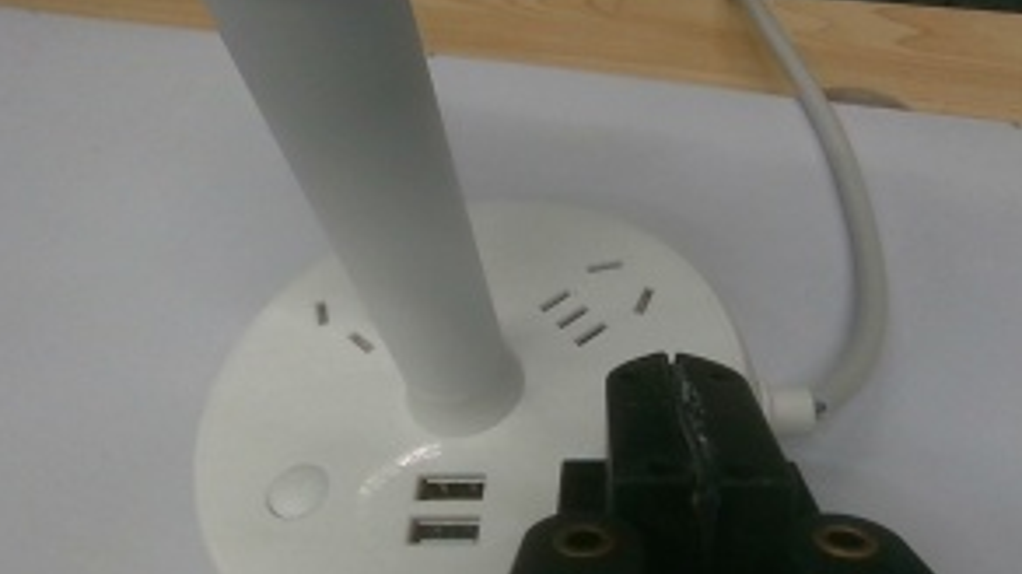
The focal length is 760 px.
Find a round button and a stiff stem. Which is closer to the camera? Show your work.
Round button: pixel (299, 488), depth ≈ 14.8 cm
Stiff stem: pixel (358, 173), depth ≈ 10.2 cm
Depths: 10.2 < 14.8
Answer: stiff stem
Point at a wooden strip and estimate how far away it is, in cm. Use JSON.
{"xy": [974, 68], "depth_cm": 28.8}
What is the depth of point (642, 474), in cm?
7.8
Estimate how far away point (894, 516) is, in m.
0.164
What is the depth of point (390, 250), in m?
0.114
